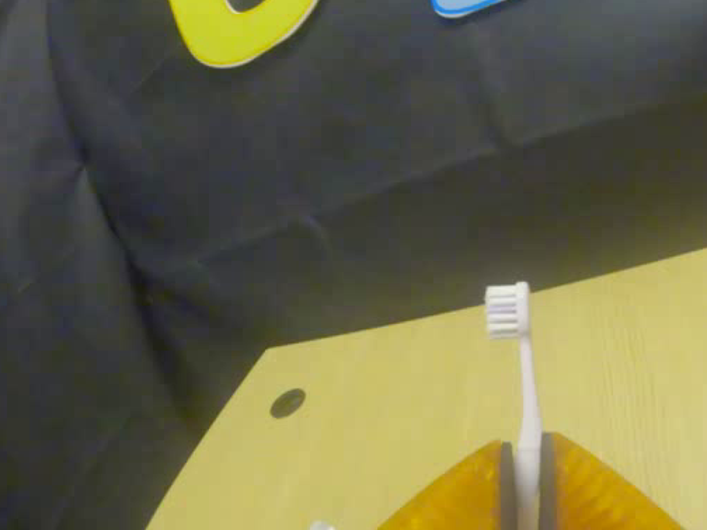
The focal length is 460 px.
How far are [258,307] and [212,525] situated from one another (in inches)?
18.05

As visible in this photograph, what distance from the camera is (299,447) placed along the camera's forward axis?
458 mm

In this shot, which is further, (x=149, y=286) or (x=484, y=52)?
(x=149, y=286)

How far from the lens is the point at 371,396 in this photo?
481 mm

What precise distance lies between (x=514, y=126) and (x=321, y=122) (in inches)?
9.69

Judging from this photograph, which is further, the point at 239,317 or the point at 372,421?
the point at 239,317

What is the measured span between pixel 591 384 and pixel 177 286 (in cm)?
82.5

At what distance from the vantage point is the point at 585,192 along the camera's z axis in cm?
43.2

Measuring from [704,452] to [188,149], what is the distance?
0.796 m

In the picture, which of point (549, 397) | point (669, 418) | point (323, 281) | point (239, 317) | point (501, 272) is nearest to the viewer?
point (669, 418)

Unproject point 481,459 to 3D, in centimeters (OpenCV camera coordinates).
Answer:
(3.6, 7.0, 12.7)

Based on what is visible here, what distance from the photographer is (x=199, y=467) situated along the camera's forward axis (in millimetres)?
520

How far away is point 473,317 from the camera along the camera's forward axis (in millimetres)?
517

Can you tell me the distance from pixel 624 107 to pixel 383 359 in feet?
1.376

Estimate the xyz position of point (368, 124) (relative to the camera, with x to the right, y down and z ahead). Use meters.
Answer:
(0.009, -0.190, 0.527)

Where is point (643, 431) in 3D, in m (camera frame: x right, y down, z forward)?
(0.192, 0.138, 0.251)

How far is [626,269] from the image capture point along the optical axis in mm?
434

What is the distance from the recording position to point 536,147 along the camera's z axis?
438 mm

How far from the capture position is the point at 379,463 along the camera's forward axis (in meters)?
0.376

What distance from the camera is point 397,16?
1.452 feet

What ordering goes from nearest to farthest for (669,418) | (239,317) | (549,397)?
(669,418) < (549,397) < (239,317)

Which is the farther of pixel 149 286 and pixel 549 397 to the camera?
pixel 149 286

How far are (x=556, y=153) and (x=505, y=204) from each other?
8.9 cm
